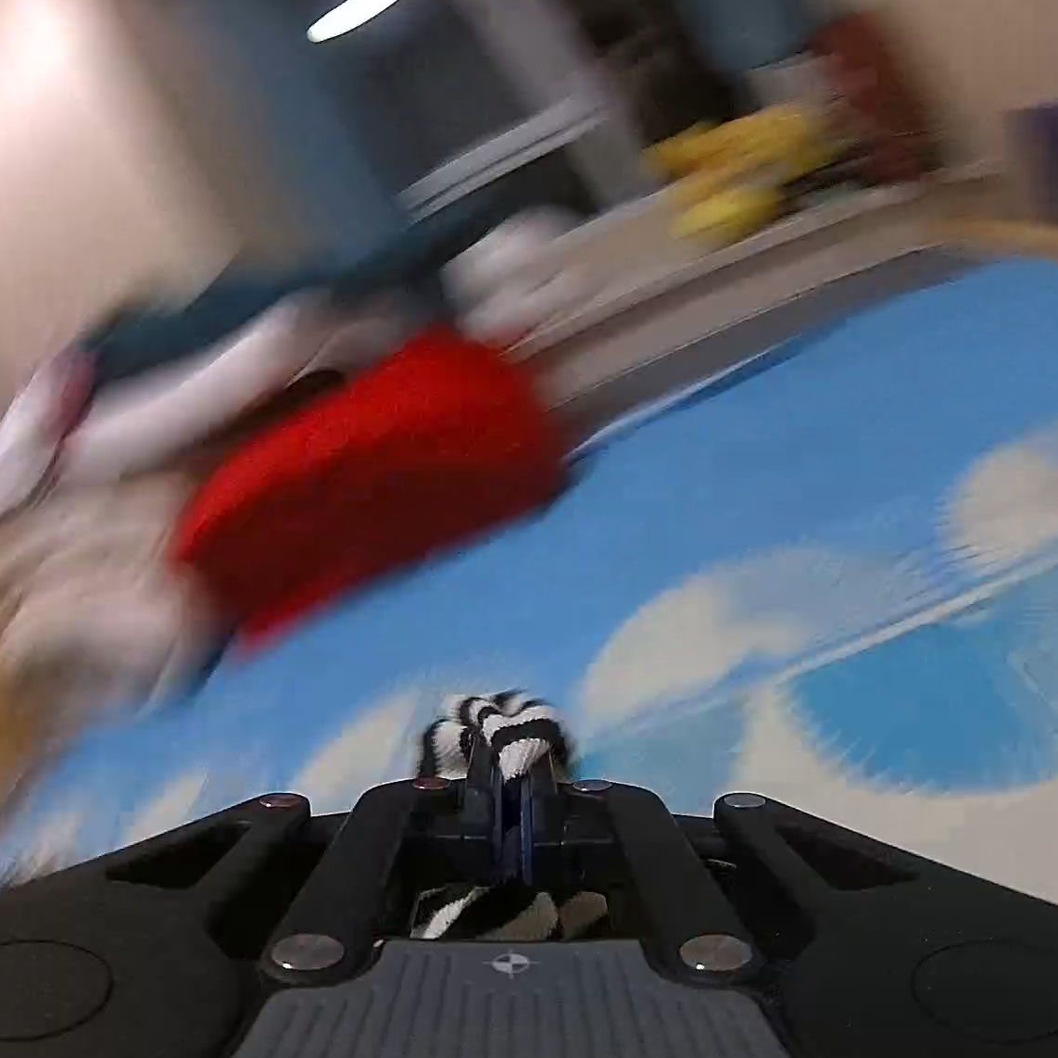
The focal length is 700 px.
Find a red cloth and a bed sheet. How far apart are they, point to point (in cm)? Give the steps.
Red cloth: at (439, 445), depth ~ 81.7 cm
Bed sheet: at (928, 579), depth ~ 40.3 cm
Gap across the image ~ 40.2 cm
Depth gap = 81.7 - 40.3 = 41.4 cm
Total distance = sqrt(gap across the image**2 + depth gap**2) = sqrt(40.2**2 + 41.4**2) = 57.7 cm
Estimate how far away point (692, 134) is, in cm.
116.7
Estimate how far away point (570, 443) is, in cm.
99.0
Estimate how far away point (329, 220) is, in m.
1.65
